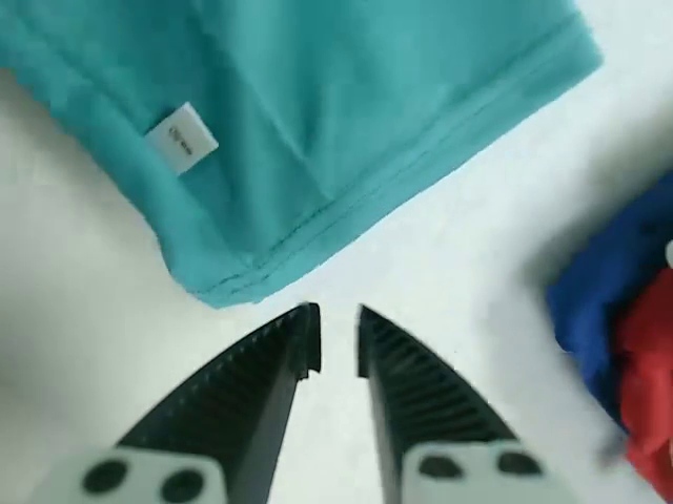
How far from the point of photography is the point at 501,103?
0.166 meters

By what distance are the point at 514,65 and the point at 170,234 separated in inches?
5.02

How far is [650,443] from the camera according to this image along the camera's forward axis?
0.522ft

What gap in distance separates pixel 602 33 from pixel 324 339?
6.15 inches

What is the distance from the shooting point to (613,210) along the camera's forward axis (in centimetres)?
19.3

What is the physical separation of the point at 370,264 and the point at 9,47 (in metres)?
0.132

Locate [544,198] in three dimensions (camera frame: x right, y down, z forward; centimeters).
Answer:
(7.7, -2.1, 18.7)

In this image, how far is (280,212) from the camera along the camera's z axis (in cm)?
15.9

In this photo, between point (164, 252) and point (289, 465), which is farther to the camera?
point (289, 465)

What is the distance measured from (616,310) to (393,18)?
128 mm

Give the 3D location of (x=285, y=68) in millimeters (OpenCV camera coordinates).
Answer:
(-20, -60, 154)

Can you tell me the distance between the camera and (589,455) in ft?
0.692

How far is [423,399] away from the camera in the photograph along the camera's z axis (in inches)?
3.73

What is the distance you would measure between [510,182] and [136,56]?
137 mm

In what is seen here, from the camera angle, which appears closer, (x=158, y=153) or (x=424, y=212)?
(x=158, y=153)

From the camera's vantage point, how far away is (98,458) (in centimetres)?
7.4

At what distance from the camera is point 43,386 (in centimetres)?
16.0

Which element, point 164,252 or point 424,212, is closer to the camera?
point 164,252

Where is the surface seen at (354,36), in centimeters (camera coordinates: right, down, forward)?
(0.2, -7.1, 15.5)

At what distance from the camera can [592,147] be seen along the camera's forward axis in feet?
0.613

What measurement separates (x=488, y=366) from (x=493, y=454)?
0.121 metres
